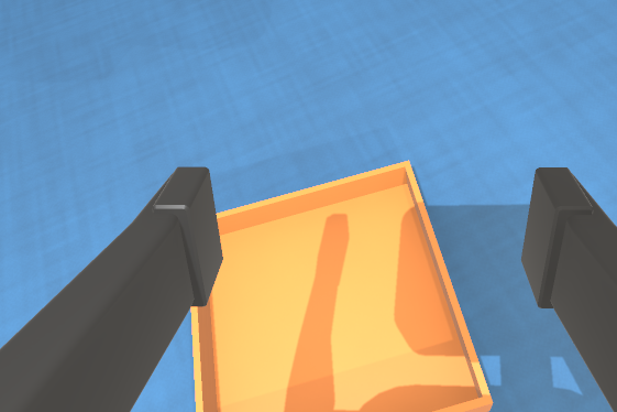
In the wrist camera view, aligning the jaws with the tray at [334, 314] takes a move of 1.4 cm to the left and 9.8 cm down.
Centering the tool tip on the surface at [136, 52] calls for a sideways translation of 14.1 cm to the left.
In the pointing direction, the distance still to close between the jaws and the tray is 6.8 cm.
